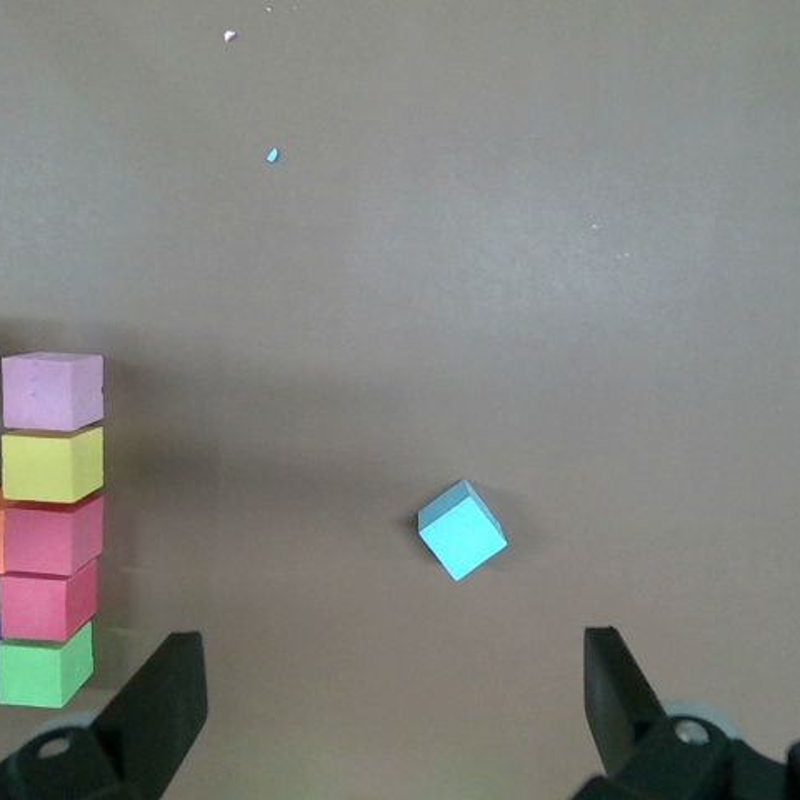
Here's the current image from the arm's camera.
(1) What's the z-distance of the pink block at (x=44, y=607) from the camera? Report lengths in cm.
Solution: 58.6
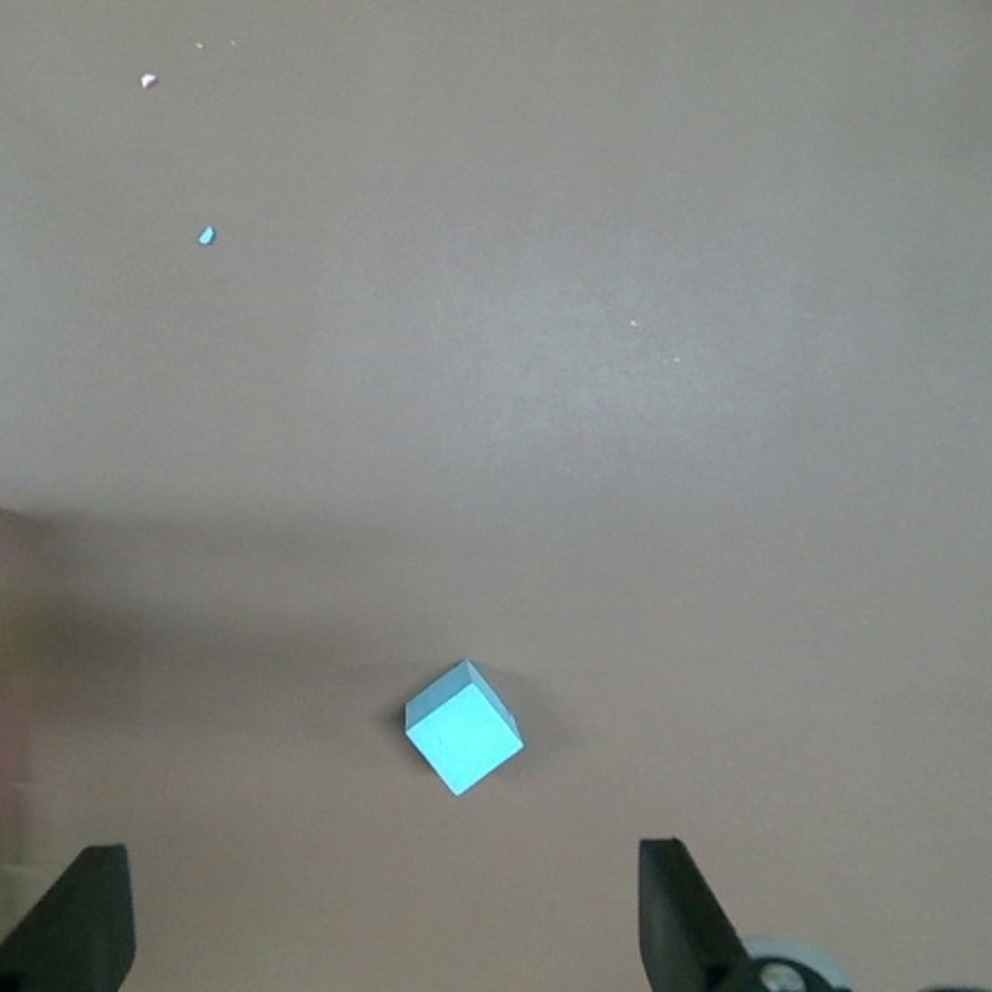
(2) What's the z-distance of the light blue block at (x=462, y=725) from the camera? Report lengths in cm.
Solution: 58.7
